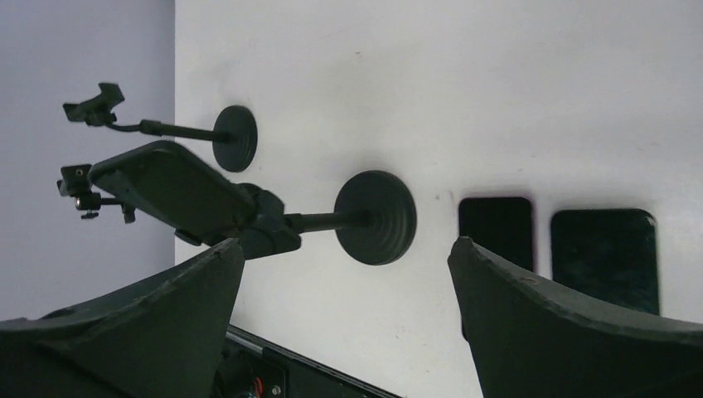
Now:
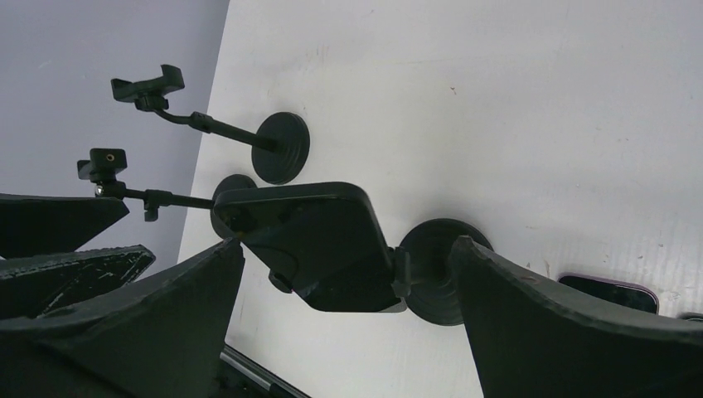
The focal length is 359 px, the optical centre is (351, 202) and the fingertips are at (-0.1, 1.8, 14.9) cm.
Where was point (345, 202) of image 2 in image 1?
[165, 154]
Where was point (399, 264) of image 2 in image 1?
[262, 203]
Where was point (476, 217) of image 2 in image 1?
[391, 164]
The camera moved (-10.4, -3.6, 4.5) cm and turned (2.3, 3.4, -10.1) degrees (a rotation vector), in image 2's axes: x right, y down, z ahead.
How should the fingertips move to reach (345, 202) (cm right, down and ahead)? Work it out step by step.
Match in image 1: (165, 154)
Lens distortion: small
Without the rotation = (165, 154) rotated by (-2.3, -3.4, 10.1) degrees = (149, 133)
Shift in x = 149 - 345 = -196 px
Pixels from centre = 149 - 351 = -202 px
Depth = (focal length * move right - pixels from centre * move ahead) / shift = (359 * (-10.4) - (-202) * 4.5) / (-196) = (-3733.6 - (-909)) / (-196) = -2824.6 / (-196) = 14.4 cm
Right of the camera = (x - centre x) * depth / focal length = (345 - 351) * 14.4 / 359 = -0.2 cm
Down from the camera = (y - centre y) * depth / focal length = (202 - 202) * 14.4 / 359 = 0.0 cm
From the fingertips = (right, down, depth) - fingertips = (-0.2, 0.0, 14.4) - (-0.1, 1.8, 14.9) = (-0.1, -1.8, -0.5) cm
Would the fingertips close on that exact spot? maybe
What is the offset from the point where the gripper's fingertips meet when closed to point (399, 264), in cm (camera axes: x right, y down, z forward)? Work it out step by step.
Match in image 1: (262, 203)
Lens distortion: small
Without the rotation = (262, 203) rotated by (-2.3, -3.4, 10.1) degrees = (239, 200)
Shift in x = 239 - 399 = -160 px
Pixels from centre = 239 - 351 = -112 px
Depth = (focal length * move right - pixels from centre * move ahead) / shift = (359 * (-10.4) - (-112) * 4.5) / (-160) = (-3733.6 - (-504)) / (-160) = -3229.6 / (-160) = 20.2 cm
Right of the camera = (x - centre x) * depth / focal length = (399 - 351) * 20.2 / 359 = 2.7 cm
Down from the camera = (y - centre y) * depth / focal length = (264 - 202) * 20.2 / 359 = 3.5 cm
From the fingertips = (right, down, depth) - fingertips = (2.7, 3.5, 20.2) - (-0.1, 1.8, 14.9) = (2.8, 1.7, 5.3) cm
Would the fingertips close on that exact spot? no
